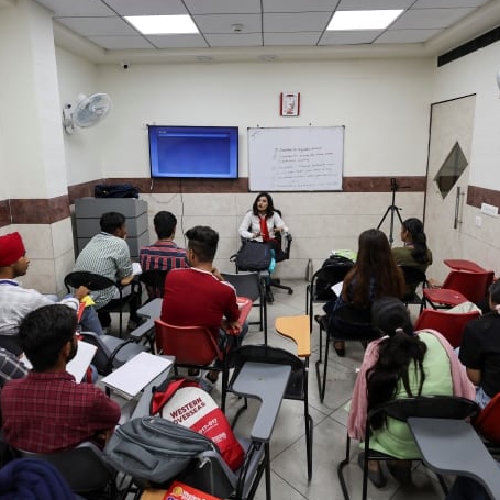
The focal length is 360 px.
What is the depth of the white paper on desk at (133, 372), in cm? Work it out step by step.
Opposite edges: (114, 392), (164, 356)
Actual size ≈ 29.9 cm
Apparent size = sqrt((164 - 114)^2 + (392 - 356)^2) = 62 px
Depth = focal length * actual size / apparent size = 360 * 29.9 / 62 = 173.6 cm
